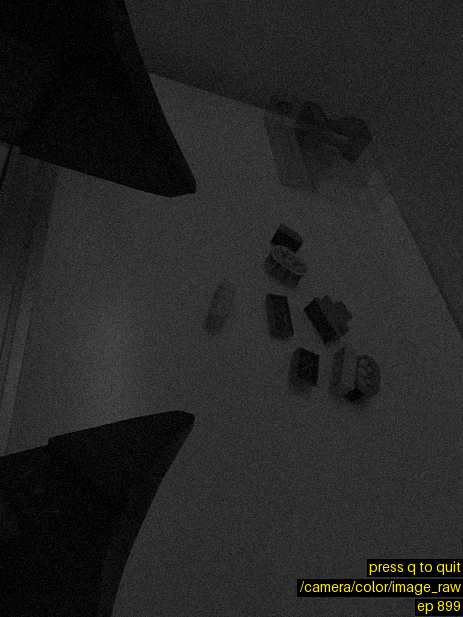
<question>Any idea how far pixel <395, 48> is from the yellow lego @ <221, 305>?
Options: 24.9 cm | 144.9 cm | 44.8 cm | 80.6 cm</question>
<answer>80.6 cm</answer>
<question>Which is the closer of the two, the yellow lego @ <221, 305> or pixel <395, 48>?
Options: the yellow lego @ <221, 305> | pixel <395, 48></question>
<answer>the yellow lego @ <221, 305></answer>
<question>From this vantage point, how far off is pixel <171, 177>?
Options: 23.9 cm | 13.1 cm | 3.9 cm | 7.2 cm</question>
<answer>13.1 cm</answer>
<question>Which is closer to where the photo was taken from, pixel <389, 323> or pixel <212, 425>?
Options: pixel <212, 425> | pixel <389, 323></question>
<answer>pixel <212, 425></answer>
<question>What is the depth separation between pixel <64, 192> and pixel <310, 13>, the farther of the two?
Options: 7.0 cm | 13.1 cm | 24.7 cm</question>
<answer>24.7 cm</answer>
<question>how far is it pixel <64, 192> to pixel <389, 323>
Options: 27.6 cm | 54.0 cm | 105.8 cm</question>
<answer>54.0 cm</answer>
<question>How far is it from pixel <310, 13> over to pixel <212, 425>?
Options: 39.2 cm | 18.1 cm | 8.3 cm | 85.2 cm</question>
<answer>85.2 cm</answer>
